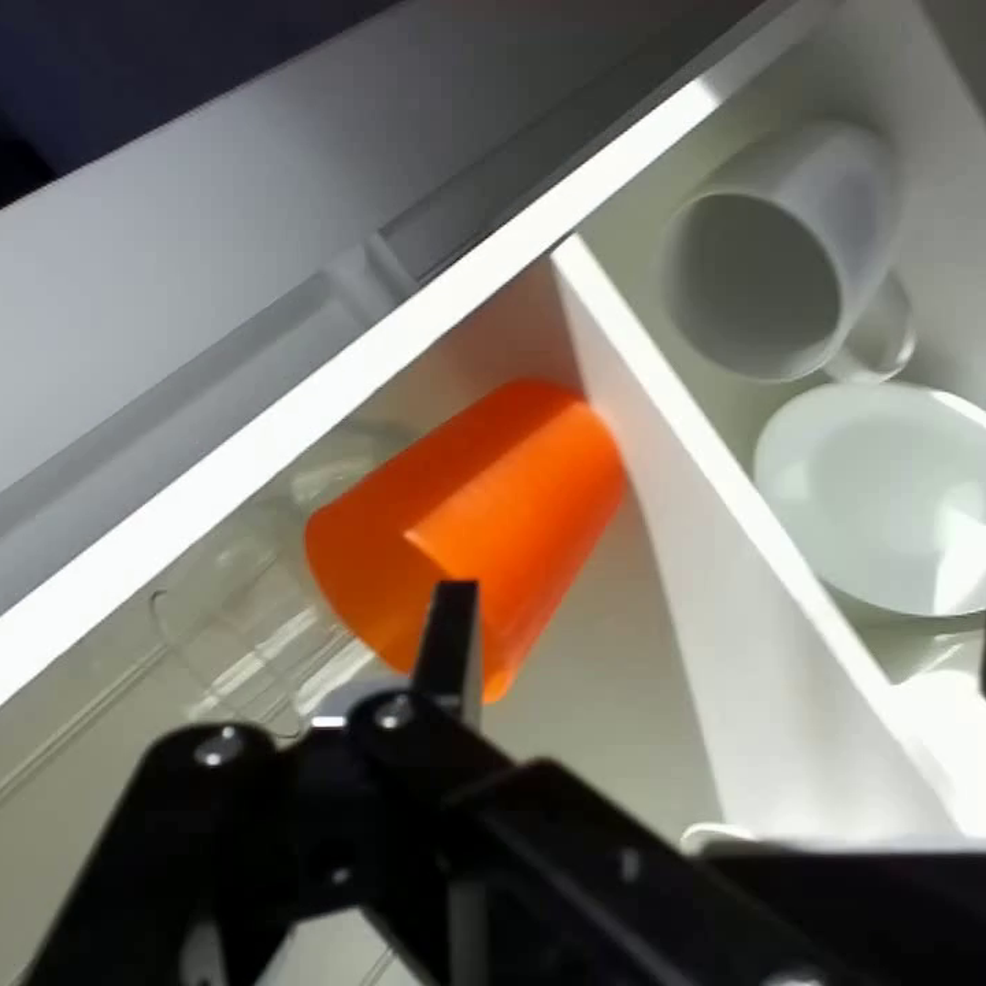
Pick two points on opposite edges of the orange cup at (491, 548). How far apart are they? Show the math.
Actual size ≈ 6.7 cm
Opposite edges: (415, 442), (545, 624)
Size in pixels = √((545 - 415)² + (624 - 442)²) = 224 px
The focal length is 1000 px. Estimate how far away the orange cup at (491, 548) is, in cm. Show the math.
Distance from the camera = focal length · actual size / size in pixels = 1000 · 6.7 / 224 = 29.9 cm
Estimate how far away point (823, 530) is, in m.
0.625
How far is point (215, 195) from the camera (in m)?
0.583
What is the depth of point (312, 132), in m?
0.630
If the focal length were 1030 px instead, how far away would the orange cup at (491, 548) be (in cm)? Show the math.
Distance from the camera = focal length · actual size / size in pixels = 1030 · 6.7 / 224 = 30.8 cm
